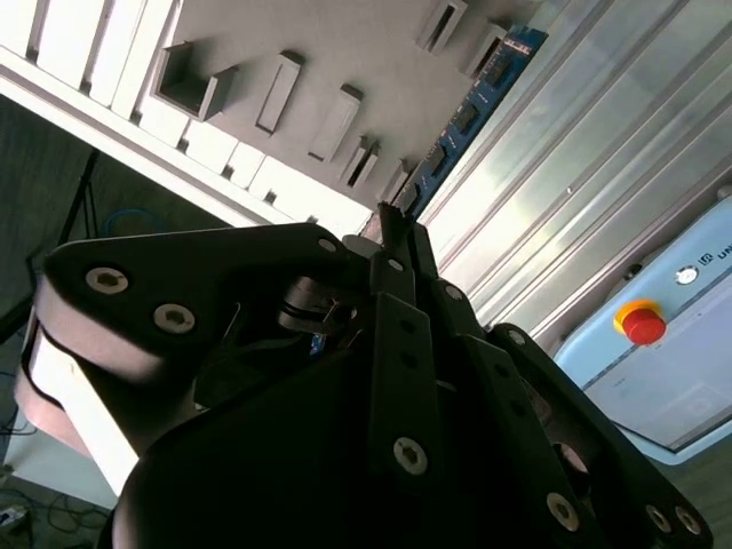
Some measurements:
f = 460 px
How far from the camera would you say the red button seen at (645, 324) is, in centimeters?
around 35.4 centimeters
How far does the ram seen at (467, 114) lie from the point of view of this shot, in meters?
around 0.155 meters
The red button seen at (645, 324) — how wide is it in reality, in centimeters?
around 3.6 centimeters
